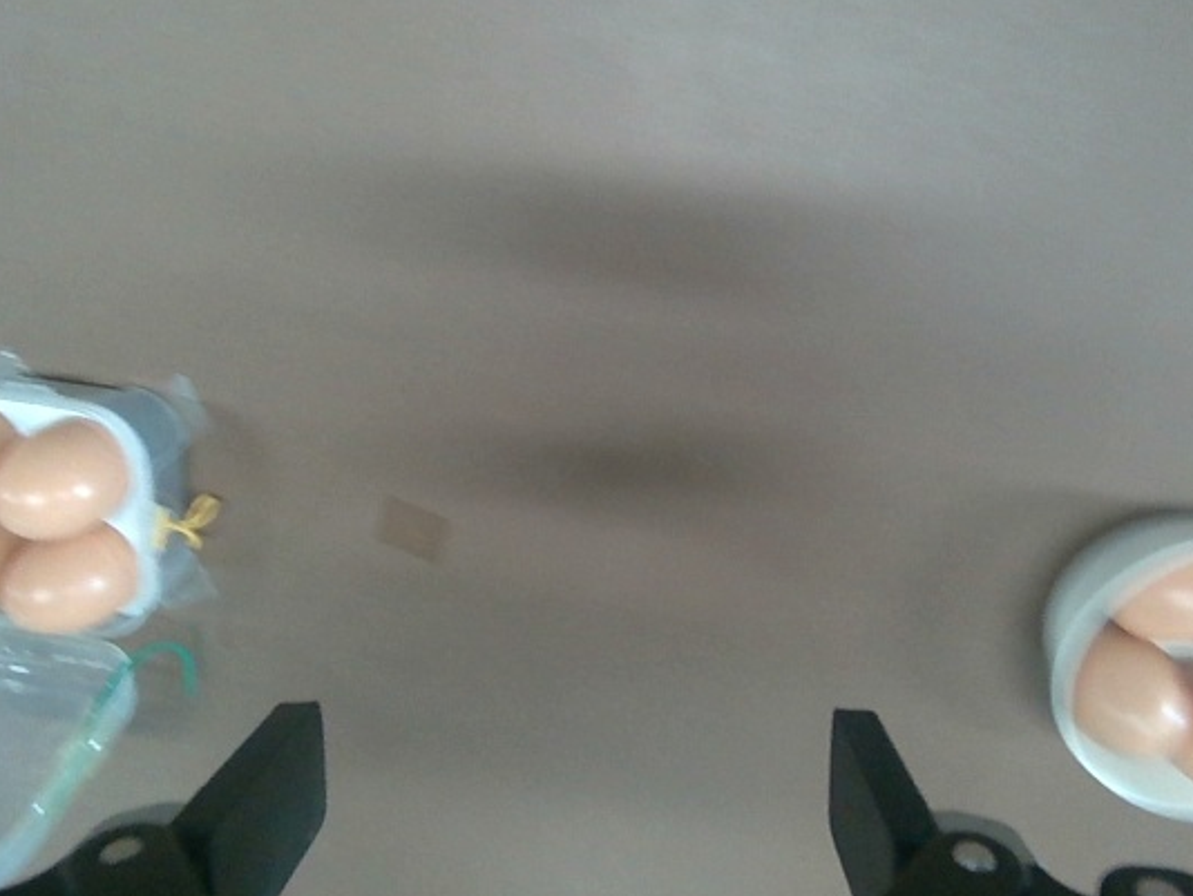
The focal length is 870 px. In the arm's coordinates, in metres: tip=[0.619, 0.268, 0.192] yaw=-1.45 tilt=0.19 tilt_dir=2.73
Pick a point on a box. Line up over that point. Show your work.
Box: at (148, 546)
Spot straight below the gripper: (657, 428)
Gap right in the image ≈ -0.209 m
Gap up in the image ≈ -0.045 m
Image right, in the arm's axes = (cos(yaw), sin(yaw)) = (cos(-1.45), sin(-1.45)) = (0.121, -0.993)
Image up, in the arm's axes = (-sin(yaw), cos(yaw)) = (0.993, 0.121)
Move = gap right * image right + gap up * image up = -0.209 * (0.121, -0.993) + (-0.045) * (0.993, 0.121) = (-0.070, 0.202) m
New position = tip + move = (0.619, 0.268) + (-0.070, 0.202) = (0.549, 0.470) m
Length of the move = sqrt((-0.070)^2 + 0.202^2) = 0.214 m
Already lined up (within 0.02 m)? 0.214 >= 0.02, so no
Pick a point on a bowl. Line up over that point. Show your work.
Bowl: at (1073, 624)
Spot straight below the gripper: (657, 428)
Gap right in the image ≈ 0.159 m
Gap up in the image ≈ -0.065 m
Image right, in the arm's axes = (cos(yaw), sin(yaw)) = (cos(-1.45), sin(-1.45)) = (0.121, -0.993)
Image up, in the arm's axes = (-sin(yaw), cos(yaw)) = (0.993, 0.121)
Move = gap right * image right + gap up * image up = 0.159 * (0.121, -0.993) + (-0.065) * (0.993, 0.121) = (-0.045, -0.166) m
New position = tip + move = (0.619, 0.268) + (-0.045, -0.166) = (0.574, 0.102) m
Length of the move = sqrt((-0.045)^2 + (-0.166)^2) = 0.172 m
Already lined up (within 0.02 m)? 0.172 >= 0.02, so no
